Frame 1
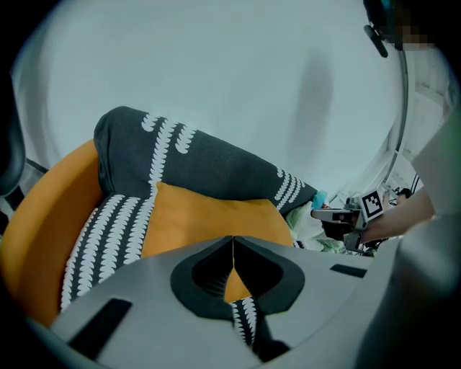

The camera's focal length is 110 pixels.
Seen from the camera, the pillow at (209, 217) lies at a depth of twenty-nine centimetres.
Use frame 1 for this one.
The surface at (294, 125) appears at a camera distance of forty-two centimetres.
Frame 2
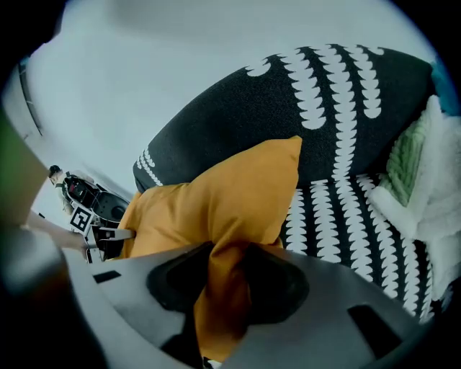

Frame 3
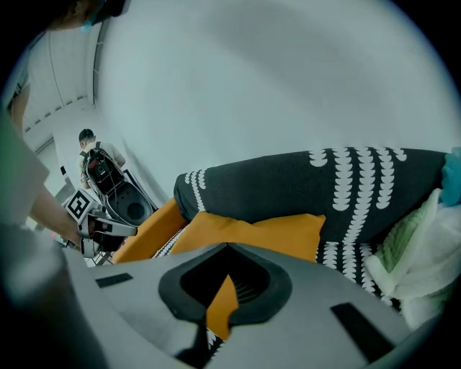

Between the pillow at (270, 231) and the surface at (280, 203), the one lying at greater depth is the surface at (280, 203).
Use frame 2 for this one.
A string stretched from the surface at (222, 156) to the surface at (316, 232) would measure twenty-eight centimetres.
